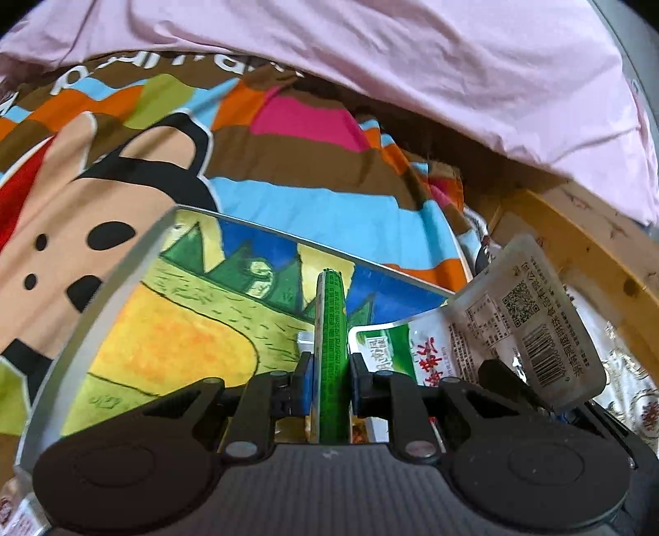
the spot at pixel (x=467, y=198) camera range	596 mm
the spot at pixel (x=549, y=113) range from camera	364 mm
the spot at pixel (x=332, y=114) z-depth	362 mm
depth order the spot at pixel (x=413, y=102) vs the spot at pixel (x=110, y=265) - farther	the spot at pixel (x=413, y=102)
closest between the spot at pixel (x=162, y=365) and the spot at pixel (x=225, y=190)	the spot at pixel (x=162, y=365)
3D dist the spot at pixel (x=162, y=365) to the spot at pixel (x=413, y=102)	448 mm
